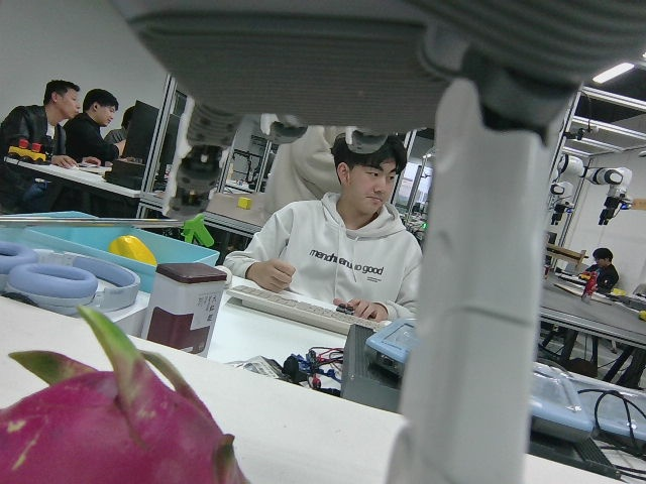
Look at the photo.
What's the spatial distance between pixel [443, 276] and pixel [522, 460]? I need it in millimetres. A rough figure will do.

29 mm

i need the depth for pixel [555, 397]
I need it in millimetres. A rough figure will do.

674 mm

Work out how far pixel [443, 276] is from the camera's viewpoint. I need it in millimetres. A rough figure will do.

73 mm

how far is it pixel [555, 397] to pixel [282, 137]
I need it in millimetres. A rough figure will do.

662 mm

